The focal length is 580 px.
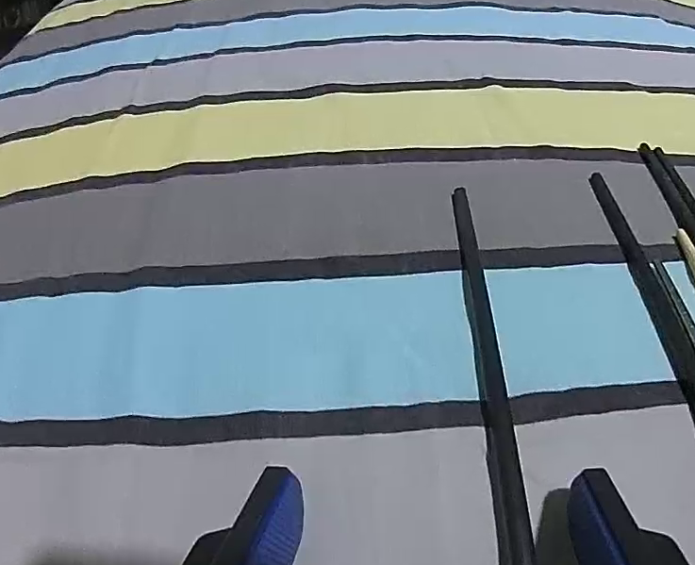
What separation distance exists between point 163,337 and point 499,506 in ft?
0.325

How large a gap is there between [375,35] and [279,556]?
9.96 inches

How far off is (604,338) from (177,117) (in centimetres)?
18.8

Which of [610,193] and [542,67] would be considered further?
[542,67]

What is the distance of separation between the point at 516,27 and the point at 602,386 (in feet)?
0.724

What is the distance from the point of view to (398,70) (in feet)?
0.819

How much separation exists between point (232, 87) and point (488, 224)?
0.138m

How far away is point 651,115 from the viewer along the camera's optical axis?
219 mm

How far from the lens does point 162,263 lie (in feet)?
0.576

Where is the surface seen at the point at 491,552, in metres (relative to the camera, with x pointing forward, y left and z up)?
(0.111, -0.029, -0.057)

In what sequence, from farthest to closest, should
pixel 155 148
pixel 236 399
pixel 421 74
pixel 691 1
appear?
pixel 691 1, pixel 421 74, pixel 155 148, pixel 236 399

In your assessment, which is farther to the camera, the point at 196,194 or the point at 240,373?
the point at 196,194

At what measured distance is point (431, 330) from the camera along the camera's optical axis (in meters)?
0.151

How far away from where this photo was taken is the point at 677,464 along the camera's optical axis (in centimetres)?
11.9

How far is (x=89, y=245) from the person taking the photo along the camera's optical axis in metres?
0.184

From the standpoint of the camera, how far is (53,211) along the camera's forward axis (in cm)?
19.9

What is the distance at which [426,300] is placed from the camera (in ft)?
0.519

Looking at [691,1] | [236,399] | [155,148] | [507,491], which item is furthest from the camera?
[691,1]

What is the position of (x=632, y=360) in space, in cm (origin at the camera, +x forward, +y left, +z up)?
(14.0, -7.5, -2.0)

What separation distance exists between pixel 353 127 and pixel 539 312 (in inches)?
4.20

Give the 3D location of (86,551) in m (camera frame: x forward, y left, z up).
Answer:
(0.116, 0.064, -0.060)

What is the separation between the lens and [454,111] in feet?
0.730
